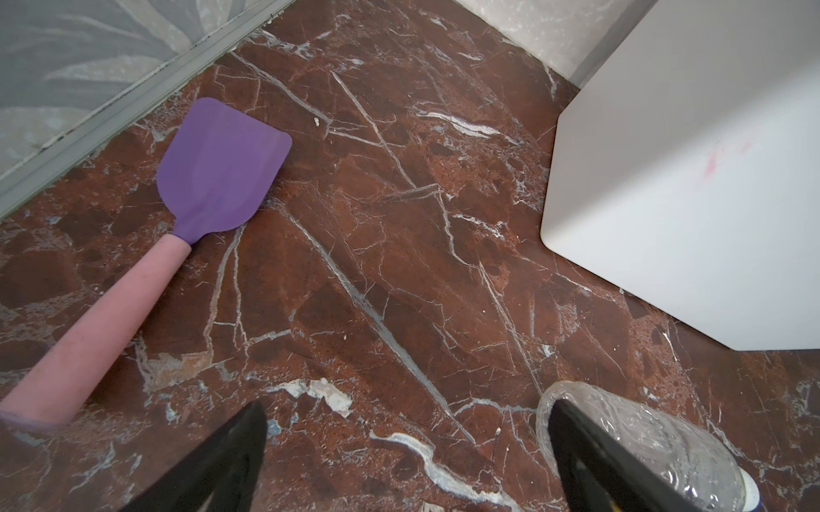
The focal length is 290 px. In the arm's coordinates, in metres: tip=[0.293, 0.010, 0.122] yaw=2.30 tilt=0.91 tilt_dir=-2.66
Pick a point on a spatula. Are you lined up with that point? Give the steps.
Spatula: pixel (217, 173)
Where the gripper would land if lowered vertically: (355, 405)
Error right in the picture ~ -0.109 m
Error up in the picture ~ 0.142 m
Picture right, in the arm's axes = (cos(yaw), sin(yaw)) = (cos(2.30), sin(2.30)) = (-0.666, 0.746)
Picture up, in the arm's axes = (-sin(yaw), cos(yaw)) = (-0.746, -0.666)
Move = error right * picture right + error up * picture up = -0.109 * (-0.666, 0.746) + 0.142 * (-0.746, -0.666) = (-0.033, -0.176) m
Goal = tip + move = (0.293, 0.010) + (-0.033, -0.176) = (0.260, -0.166) m
Distance to move = sqrt((-0.033)**2 + (-0.176)**2) = 0.179 m
Lined up (within 0.02 m)? 0.179 >= 0.02, so no
